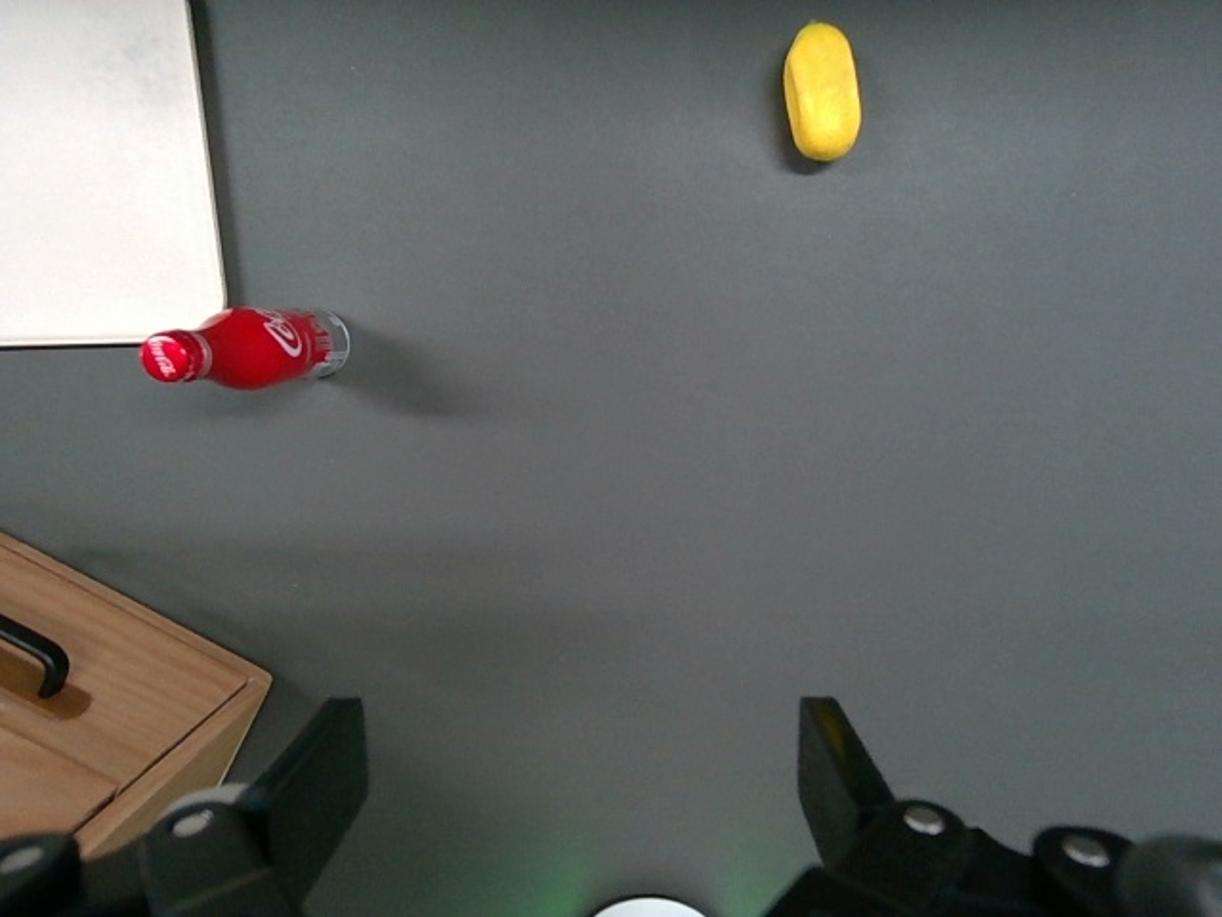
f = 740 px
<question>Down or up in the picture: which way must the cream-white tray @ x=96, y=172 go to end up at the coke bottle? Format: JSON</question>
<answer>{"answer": "down"}</answer>
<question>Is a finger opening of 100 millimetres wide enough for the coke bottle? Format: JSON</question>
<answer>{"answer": true}</answer>
